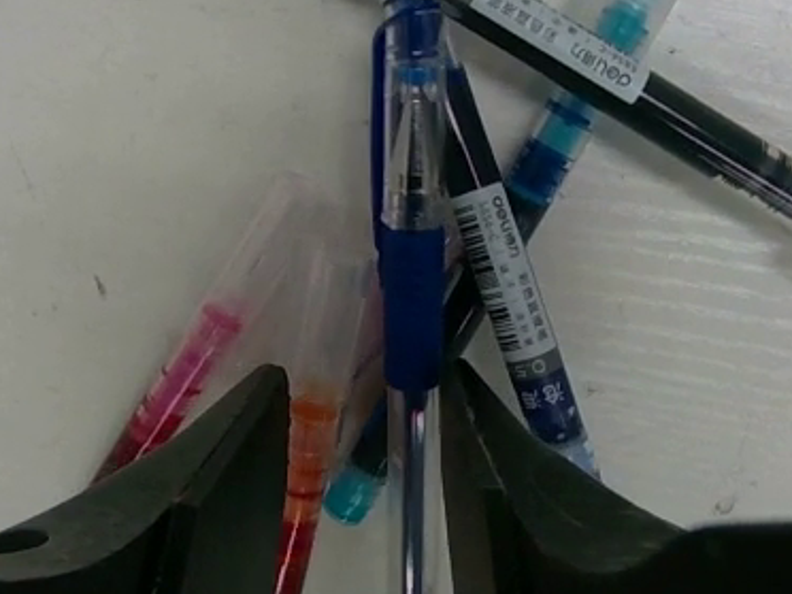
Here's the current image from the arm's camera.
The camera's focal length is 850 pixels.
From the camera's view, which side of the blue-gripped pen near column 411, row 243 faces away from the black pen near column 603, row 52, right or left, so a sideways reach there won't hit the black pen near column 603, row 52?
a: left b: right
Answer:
a
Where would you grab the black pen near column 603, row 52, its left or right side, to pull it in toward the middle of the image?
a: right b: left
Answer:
b
